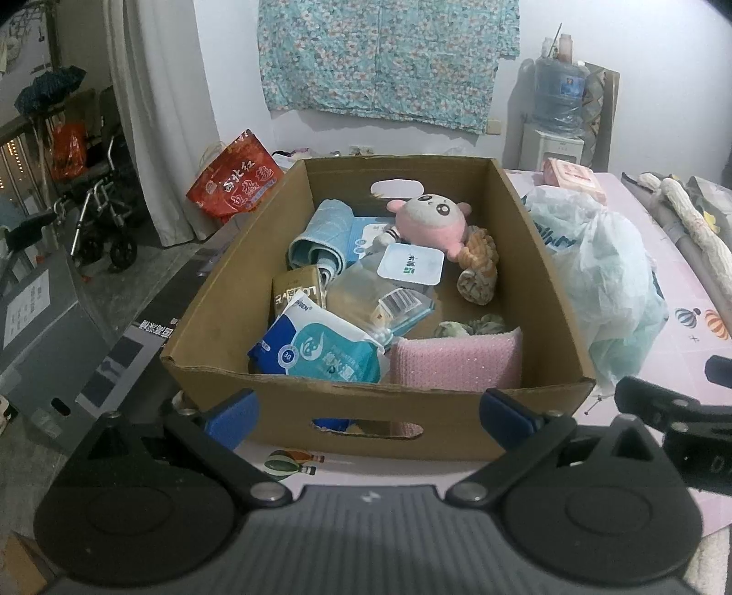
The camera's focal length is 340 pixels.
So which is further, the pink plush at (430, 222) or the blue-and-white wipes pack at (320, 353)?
pink plush
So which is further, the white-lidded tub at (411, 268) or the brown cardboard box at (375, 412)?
white-lidded tub
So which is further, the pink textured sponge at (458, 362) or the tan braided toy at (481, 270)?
tan braided toy
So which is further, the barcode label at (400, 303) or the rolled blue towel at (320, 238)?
rolled blue towel
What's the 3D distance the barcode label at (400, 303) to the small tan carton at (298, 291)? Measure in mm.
103
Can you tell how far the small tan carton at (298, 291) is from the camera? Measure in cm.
33.6
